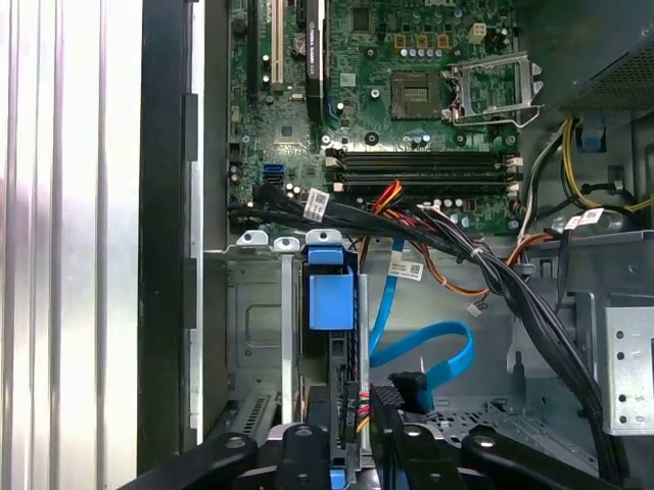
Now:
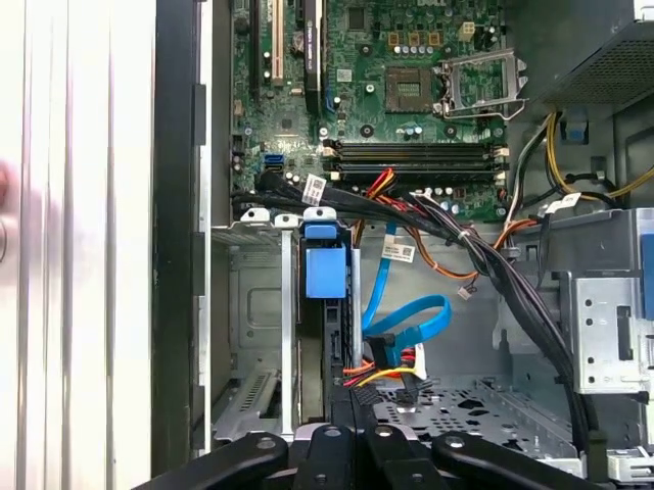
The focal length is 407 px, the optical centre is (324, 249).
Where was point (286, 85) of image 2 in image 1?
[286, 90]
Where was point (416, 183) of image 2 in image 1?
[424, 194]
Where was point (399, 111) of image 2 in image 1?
[405, 118]
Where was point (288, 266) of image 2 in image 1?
[289, 291]
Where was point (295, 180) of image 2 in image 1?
[296, 191]
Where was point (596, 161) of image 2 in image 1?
[613, 171]
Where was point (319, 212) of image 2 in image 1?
[323, 235]
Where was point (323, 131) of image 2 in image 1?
[325, 139]
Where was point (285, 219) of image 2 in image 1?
[285, 243]
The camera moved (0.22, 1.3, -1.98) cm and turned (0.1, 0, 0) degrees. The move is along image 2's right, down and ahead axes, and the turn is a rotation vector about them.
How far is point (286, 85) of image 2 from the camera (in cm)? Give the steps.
In image 1: (286, 90)
Lens distortion: small
Without the rotation = (286, 90) rotated by (-0.1, 0, 0) degrees = (286, 91)
Shift in y = 91 − 85 = 6 px, too small to triangulate
Depth ≈ 36.1 cm
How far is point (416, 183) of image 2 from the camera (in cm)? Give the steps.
In image 1: (424, 194)
Lens distortion: small
Without the rotation = (424, 194) rotated by (-0.1, 0, 0) degrees = (424, 195)
Shift in y = 195 − 183 = 12 px
Pixels from centre = 195 − 249 = -54 px
Depth = (focal length × move down − pixels from centre × move ahead) ÷ shift = (407 × 1.3 − (-54) × (-1.98)) ÷ 12 = (529.1 − 106.92) ÷ 12 = 422.18 ÷ 12 = 35.2 cm
